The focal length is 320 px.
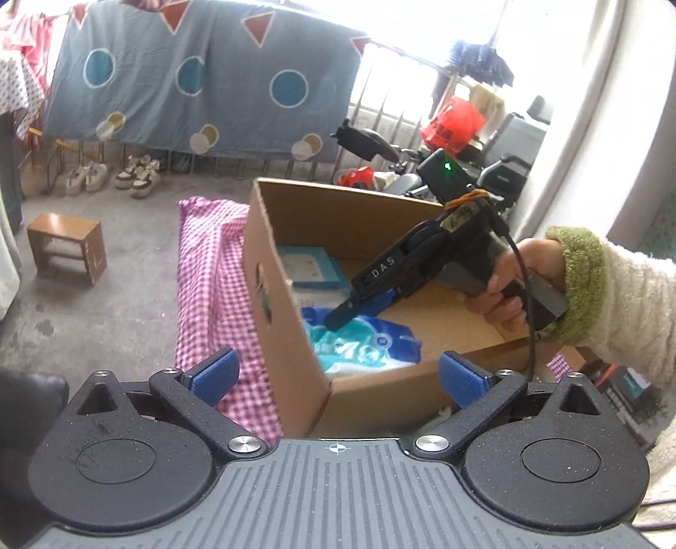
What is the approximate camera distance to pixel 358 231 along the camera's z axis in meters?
0.437

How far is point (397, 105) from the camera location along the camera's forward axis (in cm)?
163.4

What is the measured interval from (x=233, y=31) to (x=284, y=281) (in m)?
1.530

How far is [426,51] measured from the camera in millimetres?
1471

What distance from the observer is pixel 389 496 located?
45mm

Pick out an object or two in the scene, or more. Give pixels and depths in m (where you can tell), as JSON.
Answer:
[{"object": "light blue carton", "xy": [310, 265], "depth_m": 0.394}, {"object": "open cardboard box", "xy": [287, 320], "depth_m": 0.216}, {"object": "green-cuffed sleeve", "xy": [579, 287], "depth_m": 0.232}, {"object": "pink checked cloth", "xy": [211, 275], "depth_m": 0.314}, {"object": "small wooden stool", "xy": [65, 245]}]

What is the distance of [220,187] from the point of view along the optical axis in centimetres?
152.4

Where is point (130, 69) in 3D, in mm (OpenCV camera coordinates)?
(-1002, -1009, 1021)

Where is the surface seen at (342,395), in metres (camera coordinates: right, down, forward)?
(0.002, 0.063, 0.163)

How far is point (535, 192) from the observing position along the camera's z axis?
1.019 m

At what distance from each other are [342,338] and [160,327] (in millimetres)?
697

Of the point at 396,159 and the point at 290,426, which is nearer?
the point at 290,426

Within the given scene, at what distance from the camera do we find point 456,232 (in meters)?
0.226

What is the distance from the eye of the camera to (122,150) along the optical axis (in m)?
1.288

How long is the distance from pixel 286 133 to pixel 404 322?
144.5 centimetres

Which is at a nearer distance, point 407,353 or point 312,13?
point 407,353

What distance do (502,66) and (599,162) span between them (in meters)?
0.732
